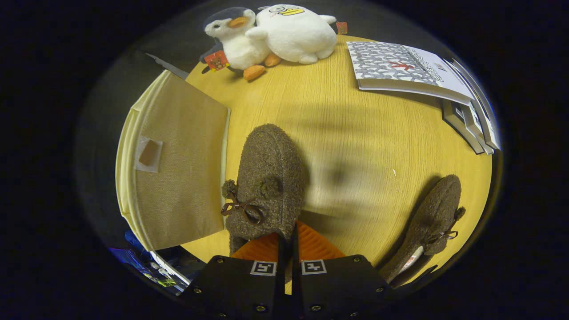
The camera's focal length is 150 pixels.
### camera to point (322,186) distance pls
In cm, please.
about 20.9cm

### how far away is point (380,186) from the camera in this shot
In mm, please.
about 184mm

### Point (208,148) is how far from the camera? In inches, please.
about 8.2in

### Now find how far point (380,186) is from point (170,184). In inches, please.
about 11.2in

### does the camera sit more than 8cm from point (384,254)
yes

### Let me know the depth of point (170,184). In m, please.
about 0.133m

